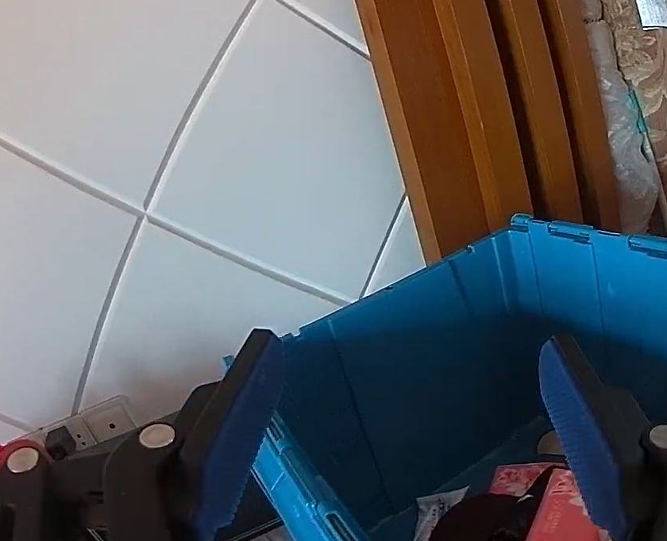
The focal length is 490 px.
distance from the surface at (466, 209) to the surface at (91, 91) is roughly 25.9 inches
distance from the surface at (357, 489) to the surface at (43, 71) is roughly 28.8 inches
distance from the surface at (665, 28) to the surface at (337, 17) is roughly 31.5 inches
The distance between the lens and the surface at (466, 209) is 32.8 inches.
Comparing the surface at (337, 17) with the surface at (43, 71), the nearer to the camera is the surface at (43, 71).
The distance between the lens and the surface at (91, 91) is 25.5 inches.
